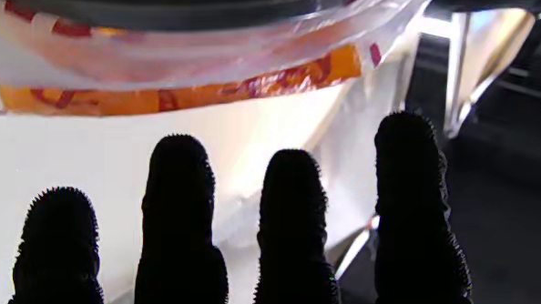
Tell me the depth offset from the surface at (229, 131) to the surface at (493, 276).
82.9 inches.
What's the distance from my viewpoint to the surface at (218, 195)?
25.5 inches.
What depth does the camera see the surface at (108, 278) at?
22.8 inches.
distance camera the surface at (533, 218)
114.9 inches.
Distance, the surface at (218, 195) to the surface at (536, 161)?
123.1 inches.
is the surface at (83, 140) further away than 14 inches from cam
Yes.
